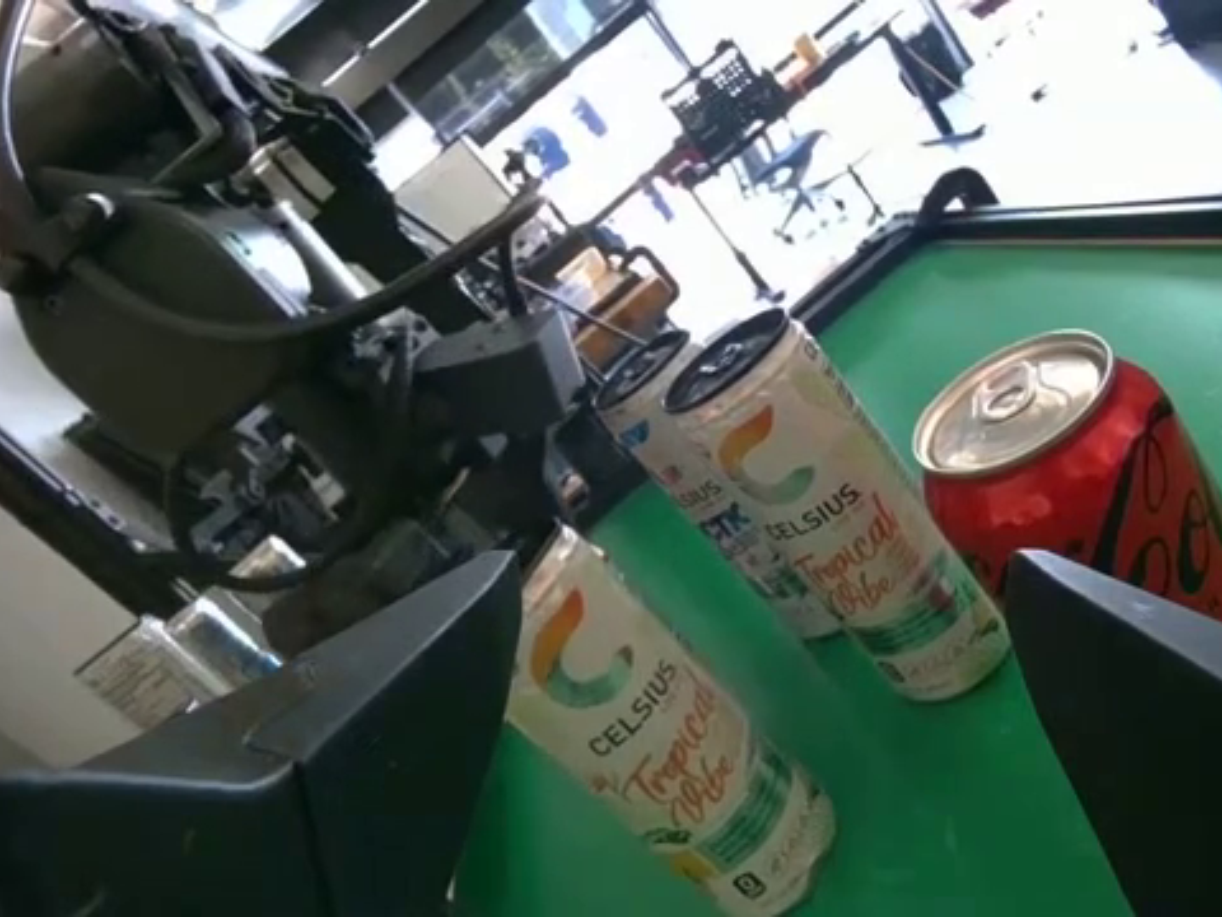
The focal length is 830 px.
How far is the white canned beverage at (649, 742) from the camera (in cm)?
26.3
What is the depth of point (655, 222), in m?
3.569
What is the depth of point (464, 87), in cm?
365.3
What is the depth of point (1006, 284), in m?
0.596
